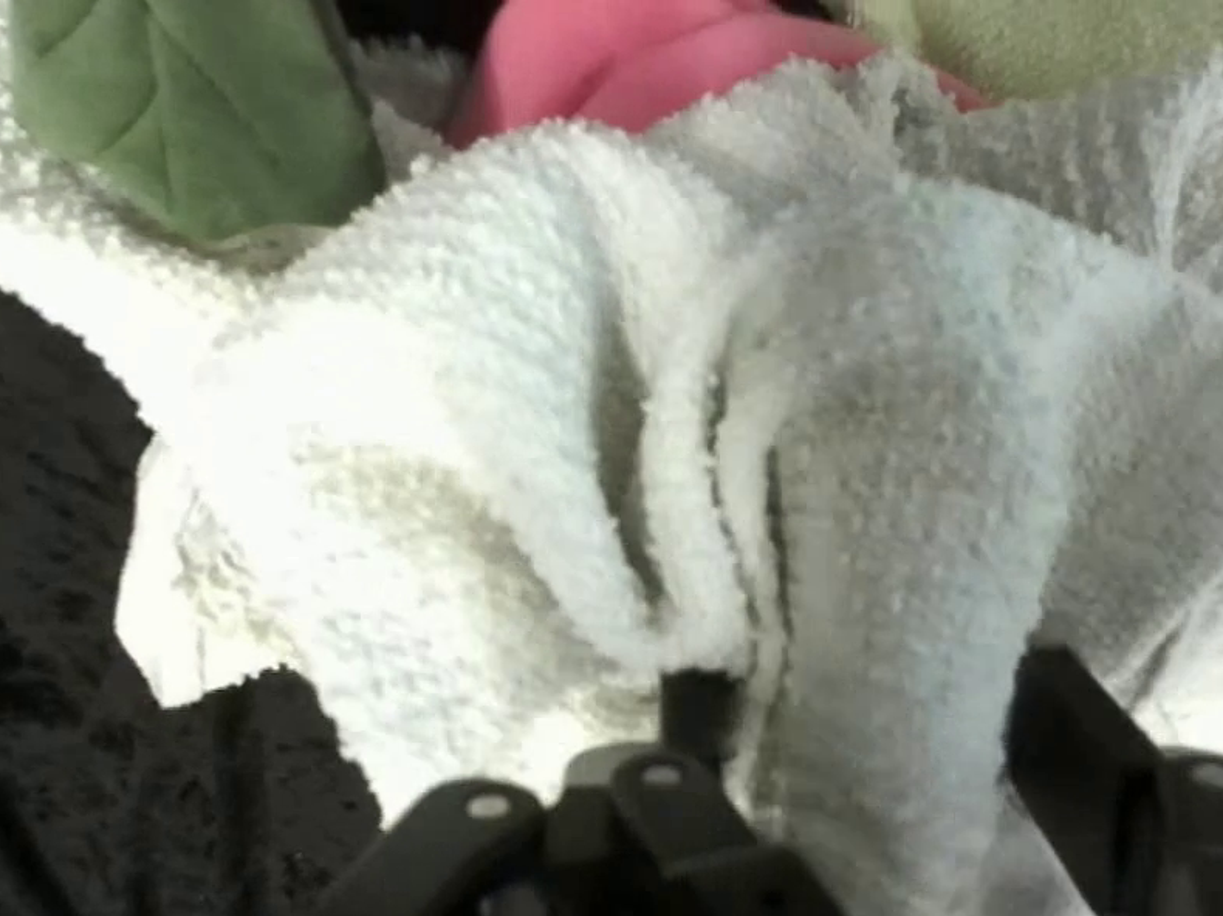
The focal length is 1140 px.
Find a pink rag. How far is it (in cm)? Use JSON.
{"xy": [613, 64], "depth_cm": 21.6}
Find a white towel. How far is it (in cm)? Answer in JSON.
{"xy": [813, 392], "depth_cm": 13.4}
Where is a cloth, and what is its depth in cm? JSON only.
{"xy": [1019, 48], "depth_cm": 19.2}
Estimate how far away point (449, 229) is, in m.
0.132
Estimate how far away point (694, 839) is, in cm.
11.2
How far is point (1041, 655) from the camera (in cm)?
15.9
